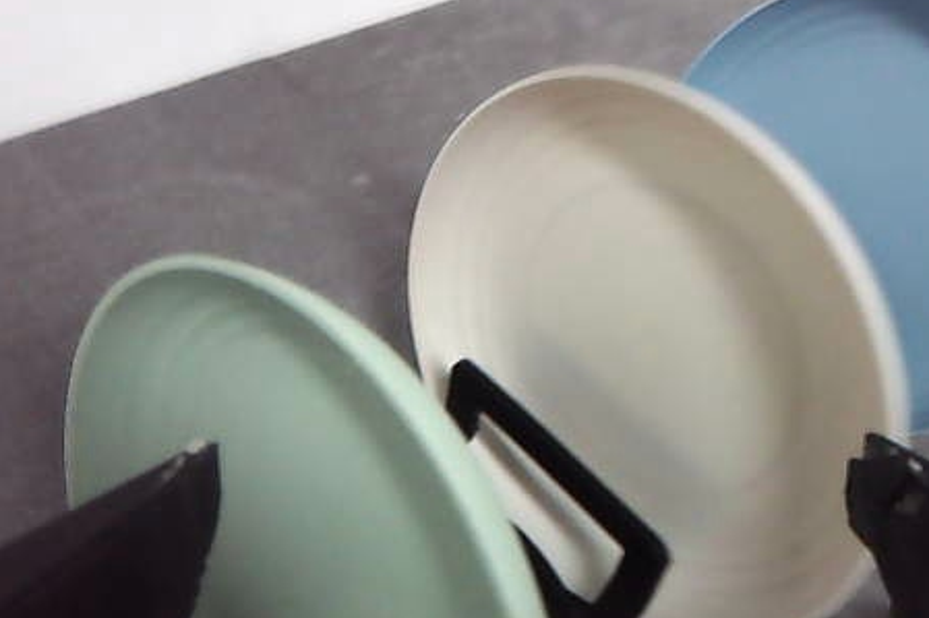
- What's the approach distance from the fingertips to the plate at pixel 634,259 in cm? Round it. Tell me briefly.
- Something like 20 cm.
- If the gripper were to line up with the plate at pixel 634,259, would it shift left or right? Tell me briefly.
- Right, I think.
